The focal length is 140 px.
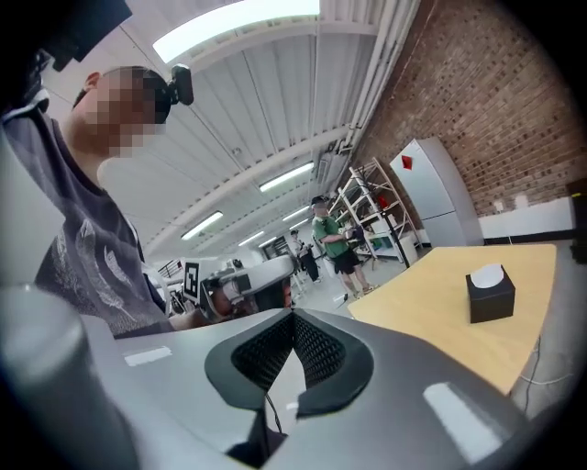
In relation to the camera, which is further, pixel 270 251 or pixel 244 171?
pixel 270 251

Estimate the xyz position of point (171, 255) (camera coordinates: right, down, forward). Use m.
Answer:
(-3.462, 0.491, 3.193)

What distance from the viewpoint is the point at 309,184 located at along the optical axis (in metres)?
4.044

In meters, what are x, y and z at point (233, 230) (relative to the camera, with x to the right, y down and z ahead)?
(-1.942, -0.244, 4.272)

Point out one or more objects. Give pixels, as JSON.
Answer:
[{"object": "box", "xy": [490, 296]}]

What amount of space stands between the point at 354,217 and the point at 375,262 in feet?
3.796

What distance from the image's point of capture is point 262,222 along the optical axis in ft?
14.786

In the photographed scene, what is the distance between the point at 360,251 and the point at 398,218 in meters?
1.643

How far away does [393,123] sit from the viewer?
4.815 ft

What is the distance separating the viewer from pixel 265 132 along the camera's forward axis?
1759 mm

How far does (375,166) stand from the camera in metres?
2.312

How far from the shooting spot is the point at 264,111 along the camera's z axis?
4.613 ft

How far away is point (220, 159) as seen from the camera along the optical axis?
180.8 cm

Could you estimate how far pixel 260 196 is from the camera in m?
3.530

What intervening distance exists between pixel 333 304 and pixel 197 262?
7.999 ft

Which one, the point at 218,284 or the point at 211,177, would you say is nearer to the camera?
the point at 218,284

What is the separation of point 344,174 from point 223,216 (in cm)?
357.3
